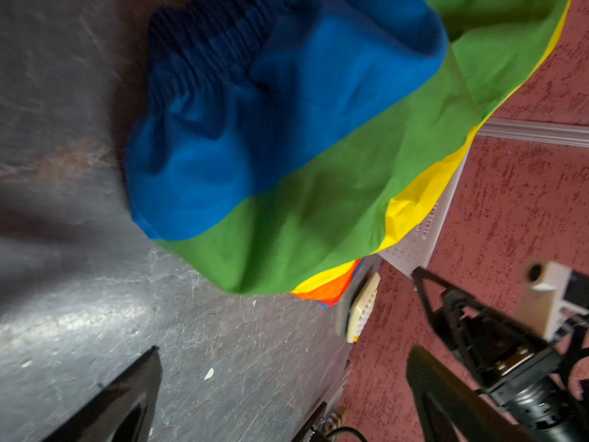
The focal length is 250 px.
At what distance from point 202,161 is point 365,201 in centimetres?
6.5

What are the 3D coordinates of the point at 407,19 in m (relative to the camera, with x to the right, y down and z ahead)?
(0.038, -0.064, 0.086)

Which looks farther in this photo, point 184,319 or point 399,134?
point 184,319

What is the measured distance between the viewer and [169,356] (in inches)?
5.94

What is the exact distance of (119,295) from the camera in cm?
11.4

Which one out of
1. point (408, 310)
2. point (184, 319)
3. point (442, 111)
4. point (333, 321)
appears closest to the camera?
point (442, 111)

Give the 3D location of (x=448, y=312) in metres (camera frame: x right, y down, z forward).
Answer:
(0.144, 0.080, 0.239)

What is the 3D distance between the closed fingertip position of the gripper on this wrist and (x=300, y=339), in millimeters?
264

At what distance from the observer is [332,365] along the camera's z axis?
0.568 metres

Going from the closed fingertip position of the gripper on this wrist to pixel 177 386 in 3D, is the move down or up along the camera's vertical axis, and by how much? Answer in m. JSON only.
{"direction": "down", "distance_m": 0.054}

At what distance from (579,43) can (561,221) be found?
0.377 metres

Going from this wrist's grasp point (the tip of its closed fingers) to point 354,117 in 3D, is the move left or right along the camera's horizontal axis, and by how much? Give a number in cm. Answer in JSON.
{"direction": "right", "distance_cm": 2.6}

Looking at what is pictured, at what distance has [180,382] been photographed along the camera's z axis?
166 mm

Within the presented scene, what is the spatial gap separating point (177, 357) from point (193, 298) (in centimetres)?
3.8

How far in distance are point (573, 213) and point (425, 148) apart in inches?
30.27

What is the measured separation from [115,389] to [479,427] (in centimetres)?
9.9

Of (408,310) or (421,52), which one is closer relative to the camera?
(421,52)

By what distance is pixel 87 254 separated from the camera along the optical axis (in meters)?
0.098

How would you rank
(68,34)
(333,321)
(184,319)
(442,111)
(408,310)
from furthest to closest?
(408,310) → (333,321) → (184,319) → (442,111) → (68,34)

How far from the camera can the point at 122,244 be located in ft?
0.356

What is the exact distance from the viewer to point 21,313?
0.086 meters

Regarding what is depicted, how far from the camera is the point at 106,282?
0.108m

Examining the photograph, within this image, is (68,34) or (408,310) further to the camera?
(408,310)

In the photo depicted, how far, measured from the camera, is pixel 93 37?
0.081m

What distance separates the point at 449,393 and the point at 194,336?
0.483ft

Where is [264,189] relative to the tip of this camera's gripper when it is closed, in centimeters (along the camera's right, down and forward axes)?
(-0.8, -6.2, 0.8)

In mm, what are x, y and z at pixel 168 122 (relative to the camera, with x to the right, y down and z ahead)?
(-46, -33, 87)
